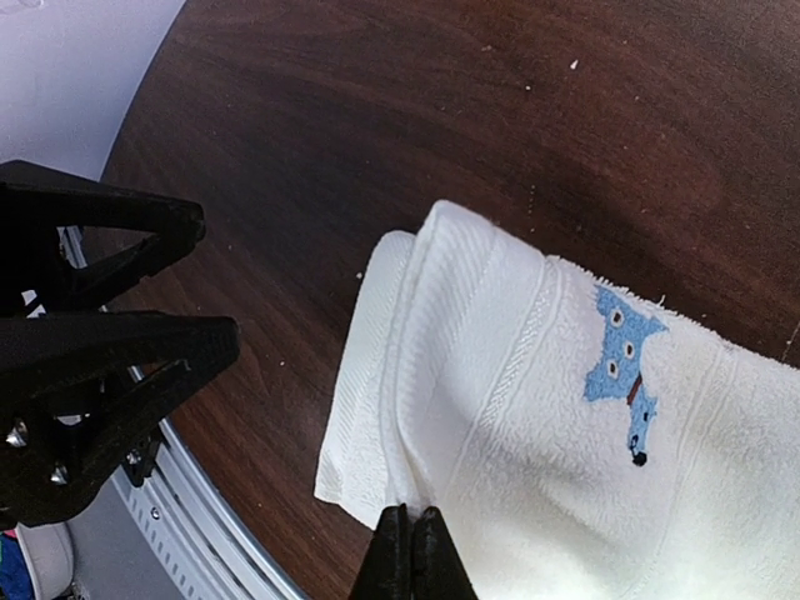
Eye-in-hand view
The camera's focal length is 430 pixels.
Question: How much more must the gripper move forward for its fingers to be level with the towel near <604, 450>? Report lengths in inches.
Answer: 1.0 in

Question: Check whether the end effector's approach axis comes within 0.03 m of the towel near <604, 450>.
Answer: no

